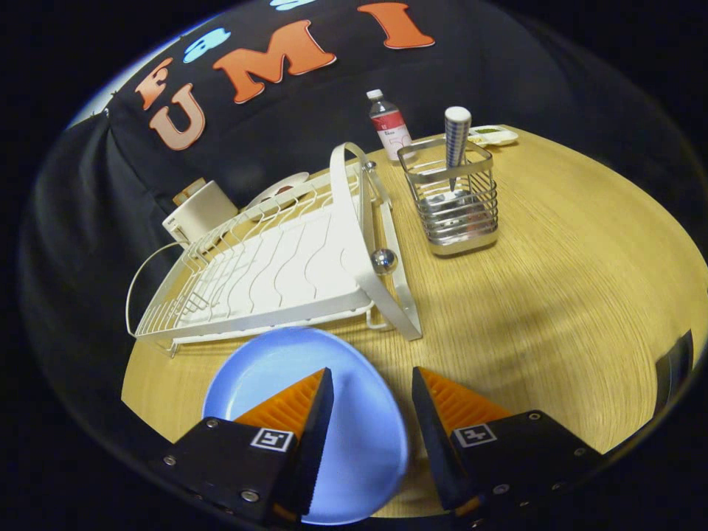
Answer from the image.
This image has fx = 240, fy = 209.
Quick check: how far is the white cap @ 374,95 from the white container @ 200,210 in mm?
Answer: 496 millimeters
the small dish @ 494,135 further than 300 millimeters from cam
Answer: yes
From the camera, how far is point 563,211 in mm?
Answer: 195 millimeters
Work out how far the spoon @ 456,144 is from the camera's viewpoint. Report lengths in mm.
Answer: 114 millimeters
